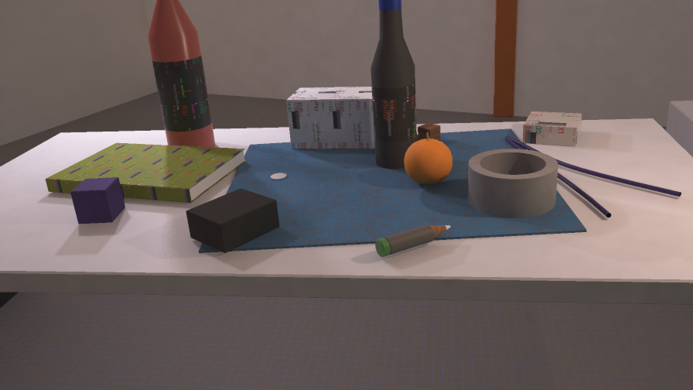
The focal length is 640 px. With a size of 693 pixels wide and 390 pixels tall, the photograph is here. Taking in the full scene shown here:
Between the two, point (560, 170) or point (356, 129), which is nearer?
point (560, 170)

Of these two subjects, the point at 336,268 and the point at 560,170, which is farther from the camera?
the point at 560,170

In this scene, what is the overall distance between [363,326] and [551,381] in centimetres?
49.6

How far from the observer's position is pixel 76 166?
37.22 inches

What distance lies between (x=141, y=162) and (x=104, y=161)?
6.3 cm

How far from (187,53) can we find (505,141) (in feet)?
1.646

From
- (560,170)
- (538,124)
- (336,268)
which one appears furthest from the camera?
(538,124)

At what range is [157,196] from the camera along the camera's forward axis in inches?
33.59

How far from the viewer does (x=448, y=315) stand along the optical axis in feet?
5.687

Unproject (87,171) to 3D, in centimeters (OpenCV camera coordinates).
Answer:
(-37.2, -3.4, 92.3)

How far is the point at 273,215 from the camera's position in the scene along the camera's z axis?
0.741m

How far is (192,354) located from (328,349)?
13.82 inches

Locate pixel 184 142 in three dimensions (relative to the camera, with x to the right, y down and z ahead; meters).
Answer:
(-0.258, -0.083, 1.021)

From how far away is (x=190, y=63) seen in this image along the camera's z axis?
98.3cm

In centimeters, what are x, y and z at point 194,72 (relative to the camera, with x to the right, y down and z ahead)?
(-23.5, -18.9, 99.2)

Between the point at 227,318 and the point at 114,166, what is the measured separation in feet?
3.092

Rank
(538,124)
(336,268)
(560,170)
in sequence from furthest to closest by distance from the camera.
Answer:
(538,124), (560,170), (336,268)

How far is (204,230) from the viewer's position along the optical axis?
713mm

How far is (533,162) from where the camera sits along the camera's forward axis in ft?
2.567

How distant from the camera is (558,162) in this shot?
871mm

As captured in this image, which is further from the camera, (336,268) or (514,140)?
(514,140)

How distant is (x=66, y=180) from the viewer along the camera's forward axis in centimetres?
89.6

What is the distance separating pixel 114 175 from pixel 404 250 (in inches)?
17.91
